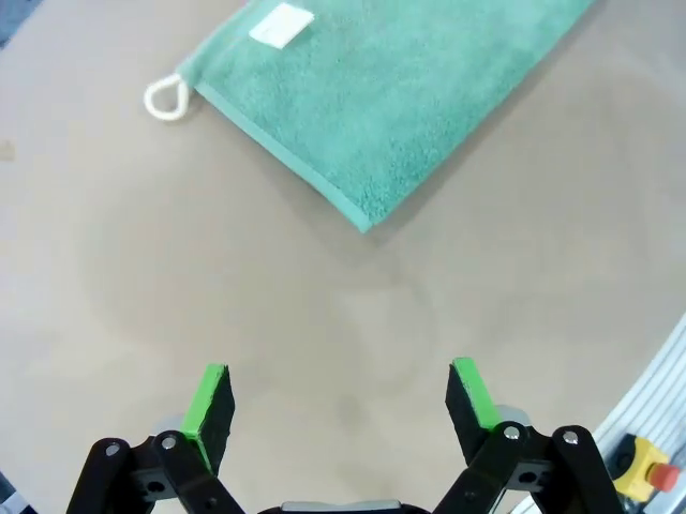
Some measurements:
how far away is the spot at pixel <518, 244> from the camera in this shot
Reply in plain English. Its depth is about 0.241 meters.
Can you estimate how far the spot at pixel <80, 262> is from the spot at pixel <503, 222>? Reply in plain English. 0.287 meters or so.
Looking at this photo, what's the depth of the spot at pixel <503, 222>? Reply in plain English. Roughly 0.239 meters.
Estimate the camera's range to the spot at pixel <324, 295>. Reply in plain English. The spot at pixel <324, 295> sits about 0.237 meters away.
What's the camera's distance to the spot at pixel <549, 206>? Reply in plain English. That's 0.240 meters.
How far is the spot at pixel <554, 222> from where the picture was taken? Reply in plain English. Its depth is about 0.241 meters.
